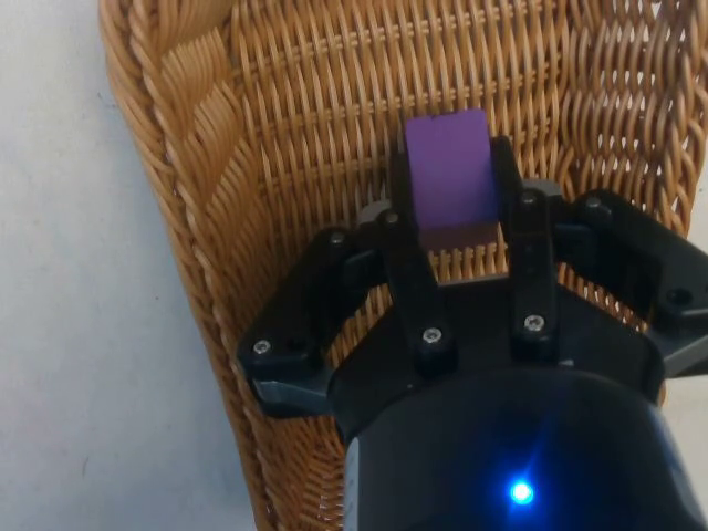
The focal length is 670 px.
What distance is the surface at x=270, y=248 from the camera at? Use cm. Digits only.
28.9
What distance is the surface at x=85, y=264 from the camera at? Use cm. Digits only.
29.9
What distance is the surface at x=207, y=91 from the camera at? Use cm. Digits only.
23.6
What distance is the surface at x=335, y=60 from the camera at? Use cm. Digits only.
25.7
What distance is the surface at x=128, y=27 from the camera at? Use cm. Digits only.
19.1
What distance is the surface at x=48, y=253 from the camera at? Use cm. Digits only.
29.3
